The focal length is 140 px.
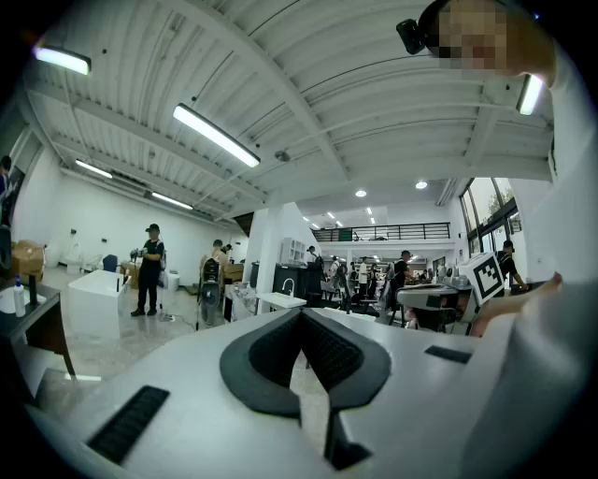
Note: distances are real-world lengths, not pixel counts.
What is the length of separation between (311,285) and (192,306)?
9.894ft

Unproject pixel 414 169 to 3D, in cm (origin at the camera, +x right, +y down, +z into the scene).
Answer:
(166.1, -102.1, 161.2)

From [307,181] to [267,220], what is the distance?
115.5 cm

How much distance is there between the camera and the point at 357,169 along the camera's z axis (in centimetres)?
210.3

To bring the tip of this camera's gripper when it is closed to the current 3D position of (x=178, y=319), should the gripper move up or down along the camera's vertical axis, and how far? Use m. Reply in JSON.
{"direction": "down", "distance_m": 1.462}

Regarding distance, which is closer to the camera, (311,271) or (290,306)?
(290,306)

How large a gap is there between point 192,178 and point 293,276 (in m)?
3.23

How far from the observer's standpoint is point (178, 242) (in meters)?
4.17

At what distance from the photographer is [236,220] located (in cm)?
463.0

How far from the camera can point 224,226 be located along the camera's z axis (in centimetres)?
535.0

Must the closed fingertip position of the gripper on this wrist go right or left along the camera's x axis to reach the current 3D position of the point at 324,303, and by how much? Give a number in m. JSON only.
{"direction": "right", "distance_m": 0.414}

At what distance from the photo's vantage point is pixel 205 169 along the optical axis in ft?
6.81

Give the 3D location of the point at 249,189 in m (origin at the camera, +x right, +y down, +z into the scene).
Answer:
(-1.106, -1.101, 2.905)

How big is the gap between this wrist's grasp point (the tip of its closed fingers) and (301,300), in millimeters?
2268

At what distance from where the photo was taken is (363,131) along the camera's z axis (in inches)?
55.66

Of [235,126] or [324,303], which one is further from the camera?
[324,303]

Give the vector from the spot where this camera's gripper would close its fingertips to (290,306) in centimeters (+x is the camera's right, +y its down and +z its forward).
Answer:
(-15.4, 88.6, 176.7)

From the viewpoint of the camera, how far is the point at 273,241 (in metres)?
2.85

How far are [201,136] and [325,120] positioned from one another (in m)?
1.81

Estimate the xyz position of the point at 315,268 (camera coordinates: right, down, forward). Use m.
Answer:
(0.297, 0.587, 2.782)

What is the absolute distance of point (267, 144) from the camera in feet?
5.91

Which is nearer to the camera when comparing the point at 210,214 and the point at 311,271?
the point at 311,271

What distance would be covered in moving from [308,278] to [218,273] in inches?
68.88

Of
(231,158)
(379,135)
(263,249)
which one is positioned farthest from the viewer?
(263,249)

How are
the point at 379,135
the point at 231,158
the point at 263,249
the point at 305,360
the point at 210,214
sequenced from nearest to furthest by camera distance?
the point at 379,135 < the point at 305,360 < the point at 231,158 < the point at 263,249 < the point at 210,214

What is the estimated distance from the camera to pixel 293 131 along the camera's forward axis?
156.2cm

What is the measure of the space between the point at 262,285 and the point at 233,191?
243.4cm
